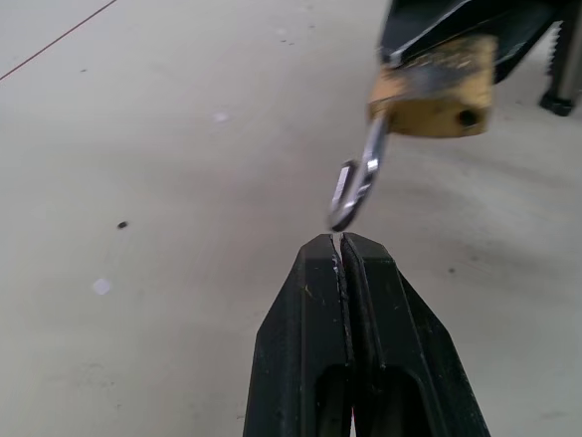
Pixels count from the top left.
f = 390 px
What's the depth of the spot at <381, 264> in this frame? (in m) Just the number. 0.076
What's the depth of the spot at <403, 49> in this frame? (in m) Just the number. 0.084
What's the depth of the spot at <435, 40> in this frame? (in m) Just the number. 0.085
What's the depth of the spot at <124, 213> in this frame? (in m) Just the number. 0.143
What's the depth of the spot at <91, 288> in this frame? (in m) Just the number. 0.124
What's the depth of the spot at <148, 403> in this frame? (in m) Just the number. 0.104
